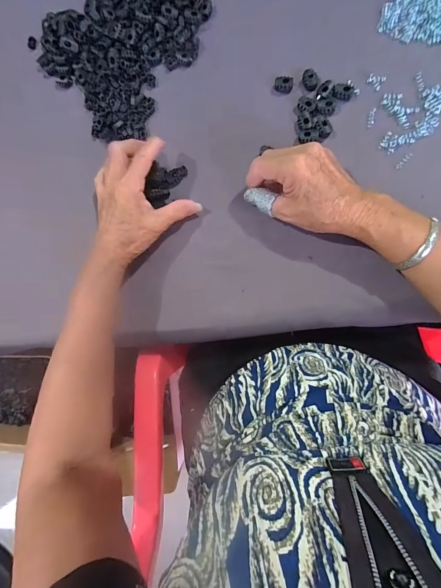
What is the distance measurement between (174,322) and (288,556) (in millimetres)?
241

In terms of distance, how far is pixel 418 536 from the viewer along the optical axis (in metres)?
0.170

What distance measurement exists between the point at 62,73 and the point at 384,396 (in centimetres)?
57.0

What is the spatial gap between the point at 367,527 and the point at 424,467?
0.070m

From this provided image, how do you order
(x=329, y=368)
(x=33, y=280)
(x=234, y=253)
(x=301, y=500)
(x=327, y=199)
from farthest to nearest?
1. (x=33, y=280)
2. (x=234, y=253)
3. (x=329, y=368)
4. (x=327, y=199)
5. (x=301, y=500)

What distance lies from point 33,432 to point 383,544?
291 millimetres

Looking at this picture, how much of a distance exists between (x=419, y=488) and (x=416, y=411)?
0.114 m

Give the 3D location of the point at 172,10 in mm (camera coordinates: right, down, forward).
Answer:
(-62, -363, 367)

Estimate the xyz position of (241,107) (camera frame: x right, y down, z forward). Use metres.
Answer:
(0.028, -0.255, 0.390)

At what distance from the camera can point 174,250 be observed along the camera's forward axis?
35.5 centimetres

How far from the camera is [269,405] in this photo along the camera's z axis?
0.997 ft

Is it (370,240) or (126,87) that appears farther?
(126,87)

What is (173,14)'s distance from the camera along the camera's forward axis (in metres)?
0.367

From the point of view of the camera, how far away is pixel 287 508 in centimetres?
19.8

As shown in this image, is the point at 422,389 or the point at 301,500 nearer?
the point at 301,500

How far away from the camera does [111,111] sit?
0.374 metres

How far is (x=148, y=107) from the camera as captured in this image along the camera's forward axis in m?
0.372

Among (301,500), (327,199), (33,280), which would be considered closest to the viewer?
(301,500)

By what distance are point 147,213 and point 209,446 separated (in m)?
0.273

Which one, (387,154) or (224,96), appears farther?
(224,96)

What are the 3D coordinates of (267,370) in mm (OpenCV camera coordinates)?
(56, 91, 342)

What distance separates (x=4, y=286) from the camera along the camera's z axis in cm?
61.9

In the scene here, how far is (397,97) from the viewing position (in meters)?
0.324
